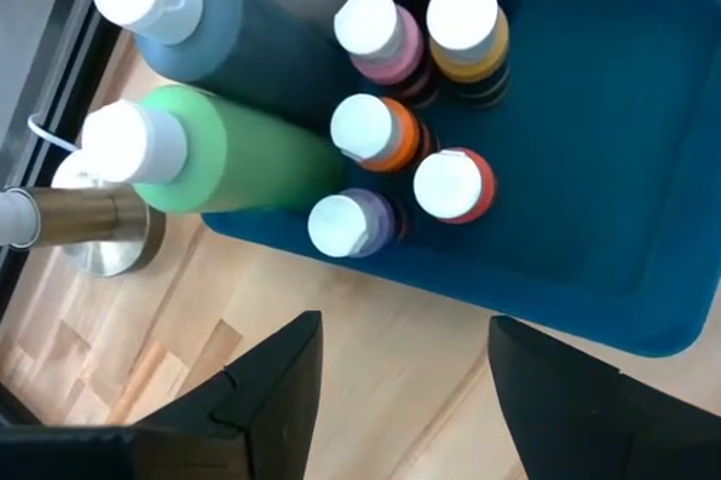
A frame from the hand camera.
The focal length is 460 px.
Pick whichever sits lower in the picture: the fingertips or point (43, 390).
point (43, 390)

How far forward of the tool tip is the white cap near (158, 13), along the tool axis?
around 68 mm

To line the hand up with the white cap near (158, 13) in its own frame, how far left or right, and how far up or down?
left 77 mm, up 77 mm

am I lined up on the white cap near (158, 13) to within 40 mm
no

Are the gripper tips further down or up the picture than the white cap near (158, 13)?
down

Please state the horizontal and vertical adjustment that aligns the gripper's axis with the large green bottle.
left 68 mm, up 31 mm

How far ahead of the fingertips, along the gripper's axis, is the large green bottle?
around 76 mm

